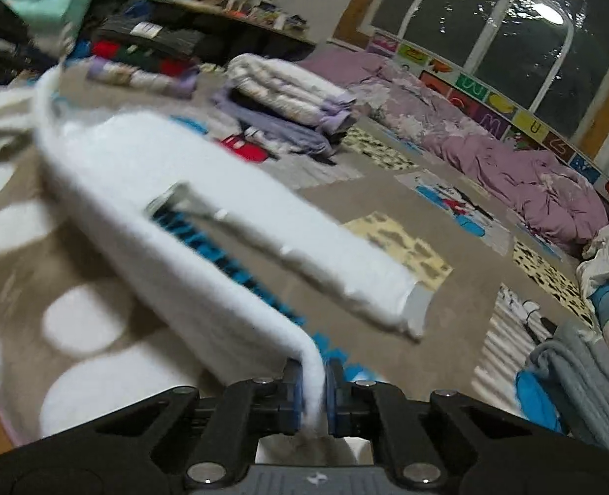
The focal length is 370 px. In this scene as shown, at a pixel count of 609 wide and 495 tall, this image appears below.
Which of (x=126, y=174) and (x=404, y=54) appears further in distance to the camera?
(x=404, y=54)

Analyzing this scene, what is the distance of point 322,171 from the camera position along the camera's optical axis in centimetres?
58.2

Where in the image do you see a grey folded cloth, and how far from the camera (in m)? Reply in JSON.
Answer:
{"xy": [600, 391], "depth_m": 0.284}

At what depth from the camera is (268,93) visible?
64.6 cm

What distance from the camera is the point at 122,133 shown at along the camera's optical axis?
377mm

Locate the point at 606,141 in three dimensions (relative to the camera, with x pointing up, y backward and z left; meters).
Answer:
(0.542, -1.240, -1.410)

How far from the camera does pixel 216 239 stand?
319 mm

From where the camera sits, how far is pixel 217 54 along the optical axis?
212.6 centimetres

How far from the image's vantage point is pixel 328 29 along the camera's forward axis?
73.32 inches

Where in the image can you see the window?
[516,16]

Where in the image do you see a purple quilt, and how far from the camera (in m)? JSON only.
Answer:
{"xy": [516, 169], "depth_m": 1.332}

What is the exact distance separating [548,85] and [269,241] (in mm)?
1750

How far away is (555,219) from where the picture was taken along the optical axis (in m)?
1.13

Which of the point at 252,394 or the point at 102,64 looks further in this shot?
the point at 102,64

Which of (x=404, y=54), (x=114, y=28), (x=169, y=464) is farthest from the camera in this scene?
(x=404, y=54)

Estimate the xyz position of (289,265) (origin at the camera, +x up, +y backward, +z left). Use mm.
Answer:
(-16, -325, 13)

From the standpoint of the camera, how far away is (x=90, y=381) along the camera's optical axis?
17.4 centimetres

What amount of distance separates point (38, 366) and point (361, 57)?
6.029ft

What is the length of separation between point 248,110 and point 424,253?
0.42 meters

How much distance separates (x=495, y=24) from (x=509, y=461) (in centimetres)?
199.5
